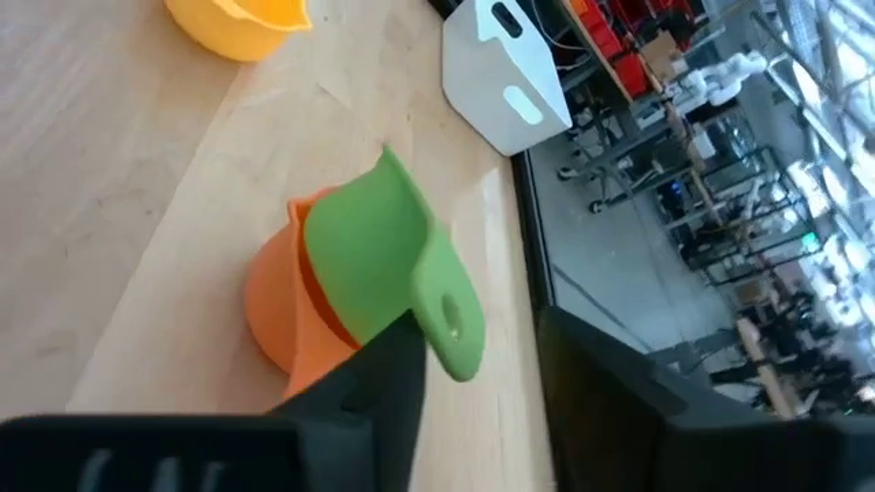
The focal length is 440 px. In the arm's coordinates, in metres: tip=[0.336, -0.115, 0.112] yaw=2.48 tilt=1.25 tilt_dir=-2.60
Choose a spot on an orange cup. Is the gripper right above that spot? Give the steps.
Orange cup: pixel (305, 340)
Going straight down, the gripper lands at: (235, 438)
Gap right in the image ≈ -0.012 m (as if seen from straight overhead; perspective puts the point's pixel right of the landing spot)
Gap up in the image ≈ 0.015 m
Image right, in the arm's axes = (cos(yaw), sin(yaw)) = (cos(2.48), sin(2.48)) = (-0.789, 0.614)
Image up, in the arm's axes = (-sin(yaw), cos(yaw)) = (-0.614, -0.789)
Move = gap right · image right + gap up · image up = -0.012 · (-0.789, 0.614) + 0.015 · (-0.614, -0.789) = (0.000, -0.019) m
Goal = tip + move = (0.336, -0.115) + (0.000, -0.019) = (0.336, -0.134) m
Length of the move = √(0.000² + (-0.019)²) = 0.019 m
Lined up (within 0.02 m)? 0.019 < 0.02, so yes
